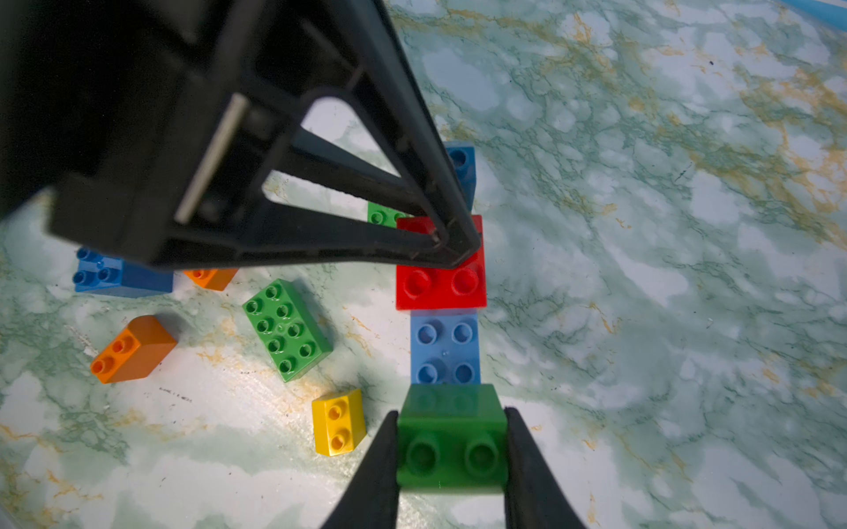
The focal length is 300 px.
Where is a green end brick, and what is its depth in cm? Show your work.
Position in the image: (280, 318)
Edges: (262, 290), (310, 368)
Apparent size = sqrt((310 - 262)^2 + (368 - 290)^2) = 92 px
Actual size: about 6.2 cm
Distance = focal length * actual size / apparent size = 300 * 6.2 / 92 = 20.2 cm
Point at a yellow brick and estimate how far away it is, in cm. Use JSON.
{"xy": [336, 410], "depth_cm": 18.8}
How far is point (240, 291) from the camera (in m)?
0.23
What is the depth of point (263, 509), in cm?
20.1
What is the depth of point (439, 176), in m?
0.07
